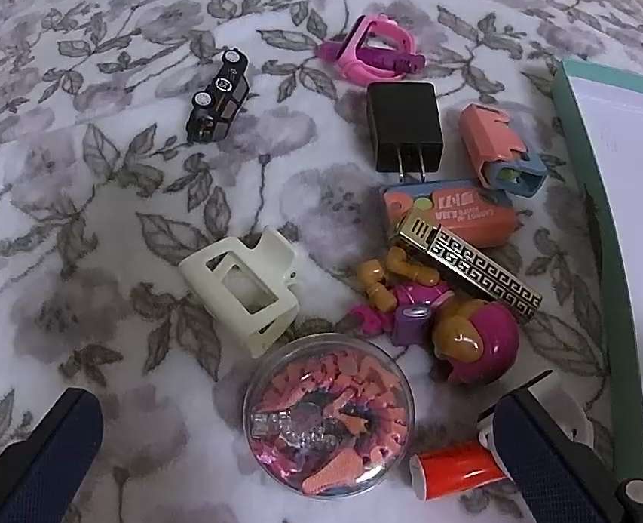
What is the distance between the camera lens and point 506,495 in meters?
0.184

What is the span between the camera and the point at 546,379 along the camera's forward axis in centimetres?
18.7

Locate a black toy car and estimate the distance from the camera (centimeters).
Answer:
(218, 105), 27.2 centimeters

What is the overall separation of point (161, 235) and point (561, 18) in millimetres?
404

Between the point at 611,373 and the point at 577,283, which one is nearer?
the point at 611,373

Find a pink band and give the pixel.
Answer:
[373, 48]

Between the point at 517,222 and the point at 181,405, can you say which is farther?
the point at 517,222

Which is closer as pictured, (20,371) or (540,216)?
(20,371)

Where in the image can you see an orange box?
(456, 214)

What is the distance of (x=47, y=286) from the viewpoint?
9.53 inches

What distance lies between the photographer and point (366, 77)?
294mm

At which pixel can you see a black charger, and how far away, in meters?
[403, 127], 0.254 meters

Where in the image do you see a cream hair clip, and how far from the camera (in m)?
(237,290), 0.219 m

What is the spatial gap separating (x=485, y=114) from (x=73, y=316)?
271 millimetres

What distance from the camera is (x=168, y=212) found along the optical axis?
265mm

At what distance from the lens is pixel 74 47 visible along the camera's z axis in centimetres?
36.6

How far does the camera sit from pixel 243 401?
211mm

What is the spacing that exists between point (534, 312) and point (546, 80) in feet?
0.686

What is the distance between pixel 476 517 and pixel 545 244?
6.04 inches

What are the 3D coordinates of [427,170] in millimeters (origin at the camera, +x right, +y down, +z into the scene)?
(63, -54, 267)

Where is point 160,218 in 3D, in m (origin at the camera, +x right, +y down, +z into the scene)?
(-0.095, -0.026, 0.262)

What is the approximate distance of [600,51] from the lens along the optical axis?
33.4 cm

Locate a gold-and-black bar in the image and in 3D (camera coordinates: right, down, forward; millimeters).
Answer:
(482, 271), at (76, 5, 208)
